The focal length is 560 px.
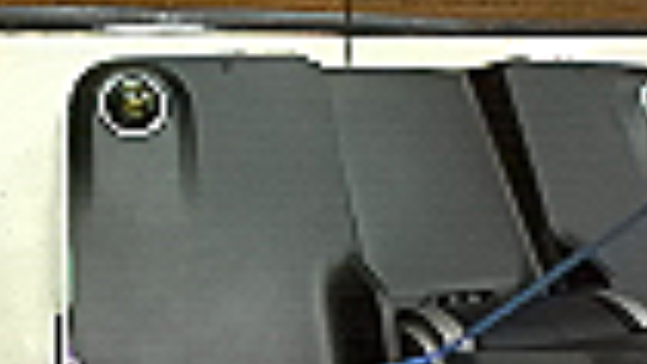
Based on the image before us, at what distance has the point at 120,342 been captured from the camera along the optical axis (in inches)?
15.35

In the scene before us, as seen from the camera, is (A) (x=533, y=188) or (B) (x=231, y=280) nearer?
(B) (x=231, y=280)

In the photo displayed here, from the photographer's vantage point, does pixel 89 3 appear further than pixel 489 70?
Yes

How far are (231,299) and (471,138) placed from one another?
301 millimetres

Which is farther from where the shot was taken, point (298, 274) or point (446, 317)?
point (298, 274)

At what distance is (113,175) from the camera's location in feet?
1.397

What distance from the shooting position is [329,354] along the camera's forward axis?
1.368 ft

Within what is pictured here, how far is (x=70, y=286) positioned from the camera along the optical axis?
1.289 ft

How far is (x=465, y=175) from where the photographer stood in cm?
55.7

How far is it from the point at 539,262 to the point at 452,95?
18.8 cm

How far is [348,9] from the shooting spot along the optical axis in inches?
34.55

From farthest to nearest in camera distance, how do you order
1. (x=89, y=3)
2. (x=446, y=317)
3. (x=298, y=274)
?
(x=89, y=3)
(x=298, y=274)
(x=446, y=317)

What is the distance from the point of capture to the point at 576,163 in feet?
1.851

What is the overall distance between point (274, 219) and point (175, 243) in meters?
0.081

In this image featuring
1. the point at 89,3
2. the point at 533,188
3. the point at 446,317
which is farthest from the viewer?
the point at 89,3

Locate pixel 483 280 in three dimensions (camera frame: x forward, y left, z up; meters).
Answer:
(0.514, -0.143, -0.090)

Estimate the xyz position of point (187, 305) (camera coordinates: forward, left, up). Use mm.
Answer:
(410, 102, -92)

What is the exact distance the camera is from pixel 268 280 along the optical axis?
0.430 metres

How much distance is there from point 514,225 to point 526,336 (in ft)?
0.639

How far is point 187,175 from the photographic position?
44.3 centimetres

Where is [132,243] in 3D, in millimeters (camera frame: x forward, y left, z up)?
(415, 146, -47)

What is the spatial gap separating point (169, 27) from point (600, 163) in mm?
580
